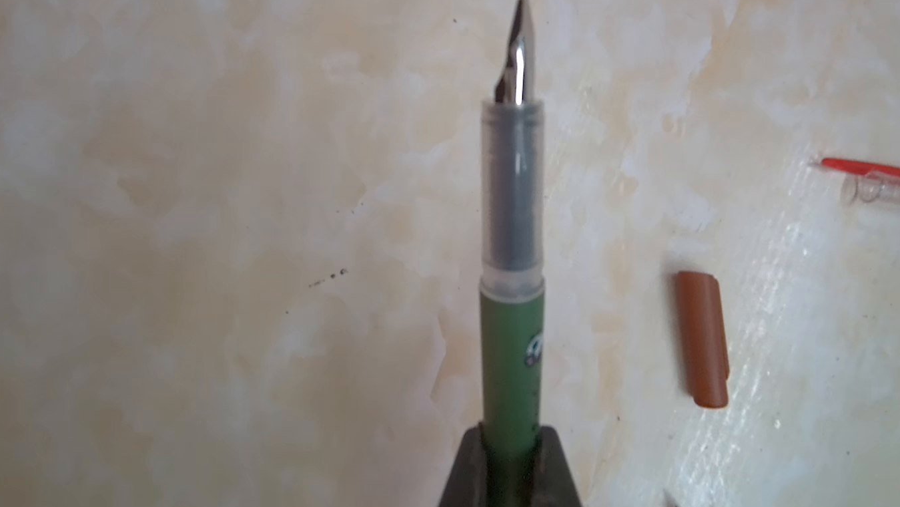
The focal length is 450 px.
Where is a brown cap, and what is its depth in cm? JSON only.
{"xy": [700, 320], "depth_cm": 15.2}
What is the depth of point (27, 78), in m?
0.174
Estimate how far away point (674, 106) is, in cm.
17.0
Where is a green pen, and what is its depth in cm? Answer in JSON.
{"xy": [514, 113], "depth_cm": 7.1}
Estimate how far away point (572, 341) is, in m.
0.160
